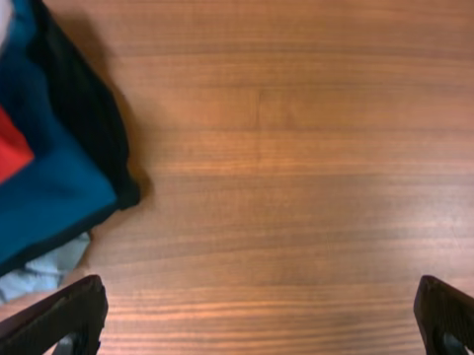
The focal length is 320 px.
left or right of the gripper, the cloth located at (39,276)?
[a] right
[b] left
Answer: [b]
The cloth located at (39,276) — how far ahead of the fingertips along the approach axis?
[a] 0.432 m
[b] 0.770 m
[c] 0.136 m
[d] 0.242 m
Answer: [c]
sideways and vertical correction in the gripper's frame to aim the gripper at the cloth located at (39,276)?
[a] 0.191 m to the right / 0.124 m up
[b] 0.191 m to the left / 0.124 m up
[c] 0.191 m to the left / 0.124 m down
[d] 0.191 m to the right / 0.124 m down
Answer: [c]
